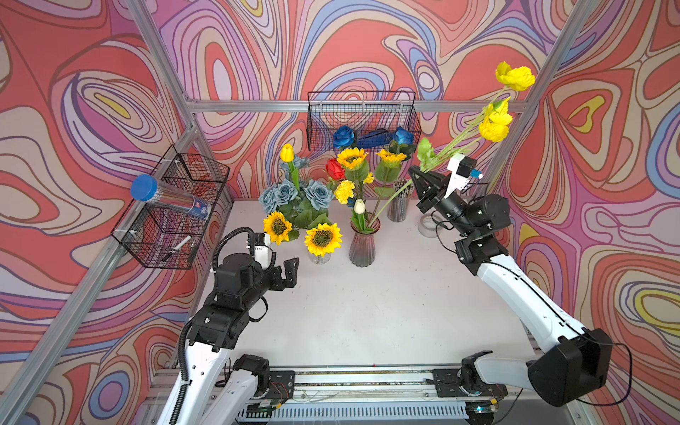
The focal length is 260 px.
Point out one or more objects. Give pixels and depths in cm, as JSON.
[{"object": "blue object in basket", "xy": [380, 137], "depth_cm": 91.7}, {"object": "blue capped pencil tube", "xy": [148, 188], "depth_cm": 62.4}, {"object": "left blue rose", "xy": [343, 136], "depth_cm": 75.5}]
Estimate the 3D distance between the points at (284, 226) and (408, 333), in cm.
52.9
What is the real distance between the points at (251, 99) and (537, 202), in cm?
104.8
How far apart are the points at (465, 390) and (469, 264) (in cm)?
41.8
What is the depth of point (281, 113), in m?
0.953
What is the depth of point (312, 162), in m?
1.109
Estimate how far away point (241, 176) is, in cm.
116.3
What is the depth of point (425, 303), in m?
0.913
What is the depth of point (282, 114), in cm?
95.8
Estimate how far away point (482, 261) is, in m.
0.532
